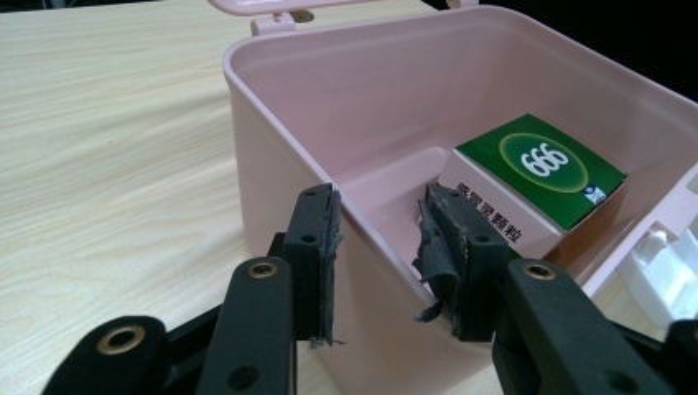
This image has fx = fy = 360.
Which sits further from the lens, the surface at (x=374, y=191) or the box wall at (x=282, y=139)?
(A) the surface at (x=374, y=191)
(B) the box wall at (x=282, y=139)
A
Which one is deeper in the image, the surface at (x=427, y=58) or the surface at (x=428, y=160)?
(A) the surface at (x=427, y=58)
(B) the surface at (x=428, y=160)
B
4 inches — is the surface at (x=23, y=329) closer than that to the camera?
(A) Yes
(B) No
B
Which is nearest the camera out of the surface at (x=364, y=173) and the surface at (x=568, y=214)?
(A) the surface at (x=568, y=214)
(B) the surface at (x=364, y=173)
A
